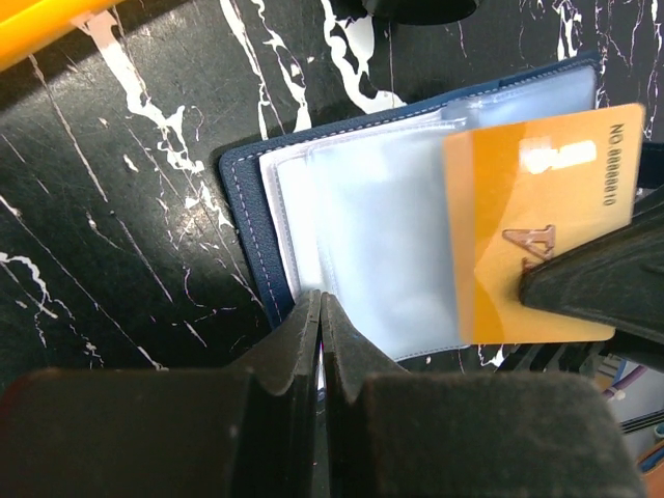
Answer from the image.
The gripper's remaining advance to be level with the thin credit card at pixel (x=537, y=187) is 13 millimetres.
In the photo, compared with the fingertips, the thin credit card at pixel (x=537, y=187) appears higher.
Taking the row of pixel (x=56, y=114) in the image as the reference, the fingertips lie below it.
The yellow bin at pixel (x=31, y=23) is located 110 millimetres from the end effector's fingertips.
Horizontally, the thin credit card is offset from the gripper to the right.
